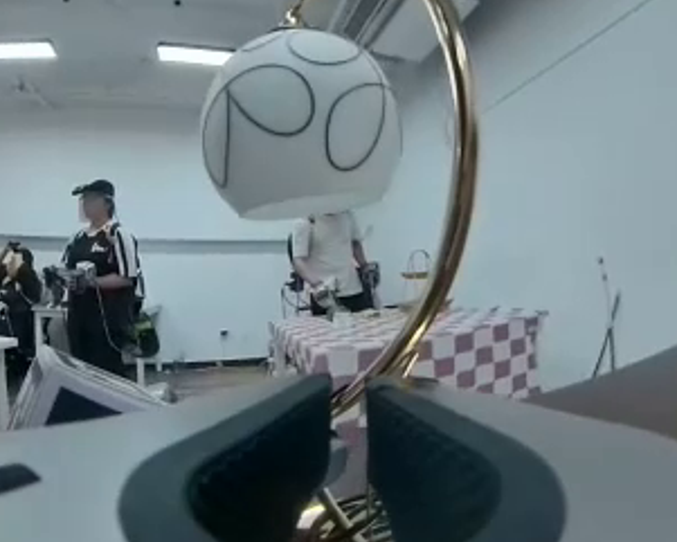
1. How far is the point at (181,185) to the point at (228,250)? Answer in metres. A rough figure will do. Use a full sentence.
The distance separating the point at (181,185) and the point at (228,250) is roughly 0.90 m.
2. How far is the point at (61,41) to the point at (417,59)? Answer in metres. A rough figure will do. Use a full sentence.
The distance separating the point at (61,41) and the point at (417,59) is roughly 3.49 m.
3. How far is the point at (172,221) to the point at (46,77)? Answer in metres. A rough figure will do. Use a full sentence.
The distance separating the point at (172,221) and the point at (46,77) is roughly 2.20 m.
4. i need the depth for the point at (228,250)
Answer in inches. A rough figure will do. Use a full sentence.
The point at (228,250) appears at a camera distance of 145 in.
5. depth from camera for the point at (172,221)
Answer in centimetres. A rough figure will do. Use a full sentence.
From the lens, the point at (172,221) is about 345 cm away.
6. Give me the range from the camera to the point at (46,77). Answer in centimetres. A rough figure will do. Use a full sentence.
The distance between the lens and the point at (46,77) is 265 cm.
